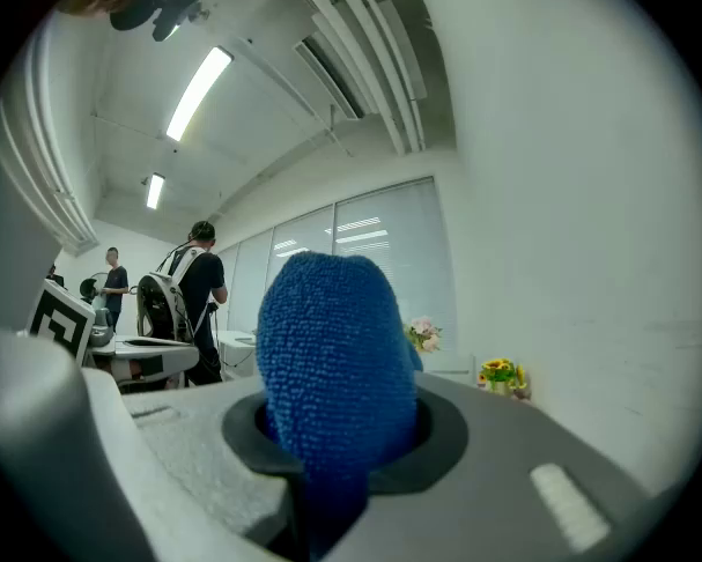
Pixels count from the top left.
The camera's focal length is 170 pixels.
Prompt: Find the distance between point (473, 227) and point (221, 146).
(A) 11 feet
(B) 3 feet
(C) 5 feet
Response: (A) 11 feet

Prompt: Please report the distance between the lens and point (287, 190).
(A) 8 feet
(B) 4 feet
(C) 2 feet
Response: (A) 8 feet

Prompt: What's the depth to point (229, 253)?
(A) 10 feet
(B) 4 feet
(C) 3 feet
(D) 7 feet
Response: (A) 10 feet

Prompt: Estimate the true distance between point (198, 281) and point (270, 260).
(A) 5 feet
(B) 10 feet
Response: (A) 5 feet

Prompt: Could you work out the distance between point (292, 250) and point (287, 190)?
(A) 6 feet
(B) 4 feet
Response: (B) 4 feet

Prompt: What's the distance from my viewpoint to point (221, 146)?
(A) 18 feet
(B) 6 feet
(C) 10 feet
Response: (B) 6 feet

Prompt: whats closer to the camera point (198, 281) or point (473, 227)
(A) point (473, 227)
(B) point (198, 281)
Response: (B) point (198, 281)

